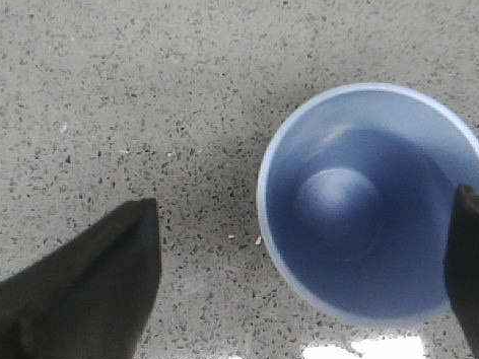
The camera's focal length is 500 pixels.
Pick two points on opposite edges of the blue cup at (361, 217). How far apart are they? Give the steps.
True size ≈ 7.7 cm
Endpoints: (317, 308), (422, 95)
Size in pixels = √((422 − 317)² + (308 − 95)²) = 237 px
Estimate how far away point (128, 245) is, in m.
0.093
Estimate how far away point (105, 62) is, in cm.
27.7
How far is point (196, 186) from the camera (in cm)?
26.3
